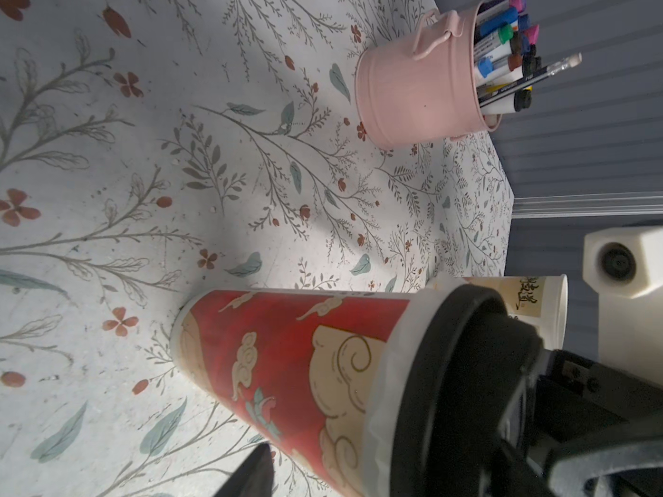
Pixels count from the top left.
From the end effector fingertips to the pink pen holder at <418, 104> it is 0.268 metres.
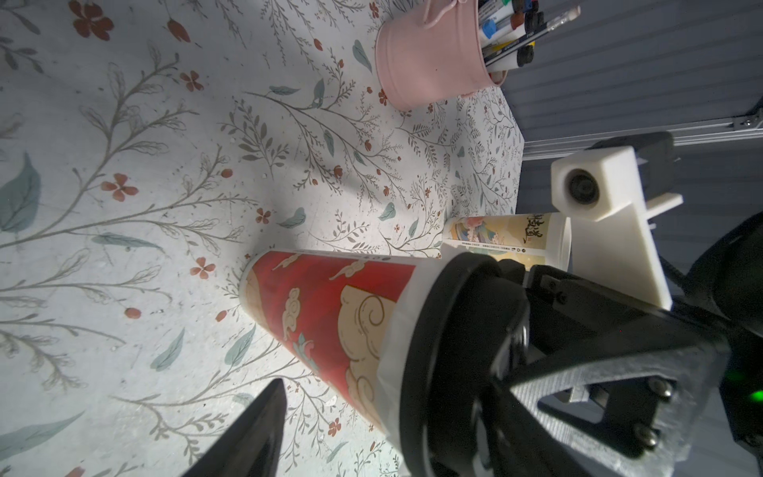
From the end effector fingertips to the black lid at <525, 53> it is 0.271 metres.
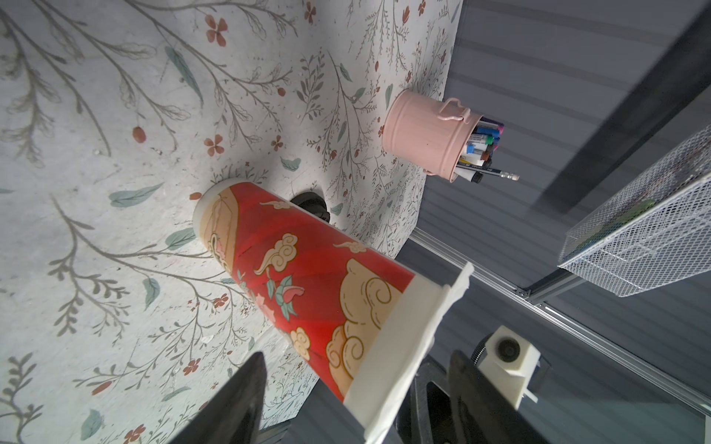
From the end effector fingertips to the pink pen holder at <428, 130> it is 0.307 metres.
